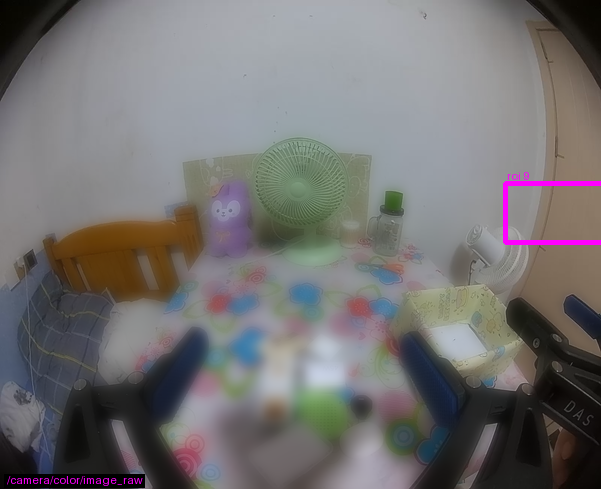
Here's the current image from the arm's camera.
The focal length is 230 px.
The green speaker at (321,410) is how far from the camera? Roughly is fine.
263 millimetres.
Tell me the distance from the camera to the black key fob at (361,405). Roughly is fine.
267 millimetres.
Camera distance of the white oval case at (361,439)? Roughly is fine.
210 millimetres.
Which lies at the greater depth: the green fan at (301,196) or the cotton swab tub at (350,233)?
The cotton swab tub.
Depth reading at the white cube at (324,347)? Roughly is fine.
343 millimetres.
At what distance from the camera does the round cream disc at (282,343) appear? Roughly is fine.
351 millimetres.
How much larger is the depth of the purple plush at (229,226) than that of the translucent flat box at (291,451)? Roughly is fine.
426 millimetres.
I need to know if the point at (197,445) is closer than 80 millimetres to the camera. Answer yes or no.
No.
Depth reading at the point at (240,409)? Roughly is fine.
266 millimetres.
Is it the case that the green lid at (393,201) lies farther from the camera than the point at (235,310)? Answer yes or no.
Yes.
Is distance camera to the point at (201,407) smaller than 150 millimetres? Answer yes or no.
No.
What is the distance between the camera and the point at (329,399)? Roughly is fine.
275 millimetres.
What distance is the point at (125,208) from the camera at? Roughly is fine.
636 millimetres.
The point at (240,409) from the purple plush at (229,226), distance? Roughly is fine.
479 millimetres.
